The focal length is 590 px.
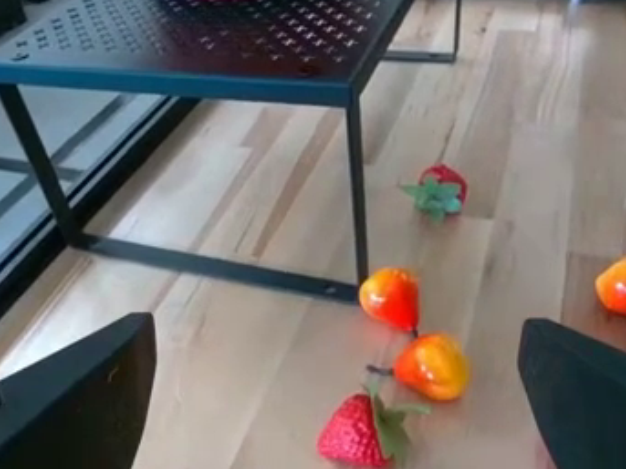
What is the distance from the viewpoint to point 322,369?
308mm

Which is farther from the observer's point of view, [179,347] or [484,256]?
[484,256]

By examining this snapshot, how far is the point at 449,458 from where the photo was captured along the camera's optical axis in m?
0.26

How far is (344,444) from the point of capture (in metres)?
0.26

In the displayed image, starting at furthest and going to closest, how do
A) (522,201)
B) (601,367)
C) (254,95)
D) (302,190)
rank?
(302,190), (522,201), (254,95), (601,367)

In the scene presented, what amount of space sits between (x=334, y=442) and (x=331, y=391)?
41mm

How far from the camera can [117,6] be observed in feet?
1.20

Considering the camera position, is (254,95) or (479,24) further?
(479,24)

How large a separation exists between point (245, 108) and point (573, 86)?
276mm

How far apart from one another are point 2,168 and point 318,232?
6.752 feet

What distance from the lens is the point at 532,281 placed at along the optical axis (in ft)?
1.11

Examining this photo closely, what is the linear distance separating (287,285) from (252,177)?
0.392 feet

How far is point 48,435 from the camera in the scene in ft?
0.22

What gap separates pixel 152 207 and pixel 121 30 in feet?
0.45

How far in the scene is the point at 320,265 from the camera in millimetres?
368

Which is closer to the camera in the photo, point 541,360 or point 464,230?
point 541,360

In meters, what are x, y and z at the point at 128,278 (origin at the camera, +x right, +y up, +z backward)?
(-0.119, -0.028, -0.377)

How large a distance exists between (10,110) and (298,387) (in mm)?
233

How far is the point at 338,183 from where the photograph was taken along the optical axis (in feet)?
1.41

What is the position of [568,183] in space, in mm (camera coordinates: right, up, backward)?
(171, 34, -403)

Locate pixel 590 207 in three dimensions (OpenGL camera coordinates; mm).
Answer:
(176, 17, -381)

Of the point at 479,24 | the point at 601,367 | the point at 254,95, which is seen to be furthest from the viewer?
the point at 479,24

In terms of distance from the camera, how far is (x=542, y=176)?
16.17 inches
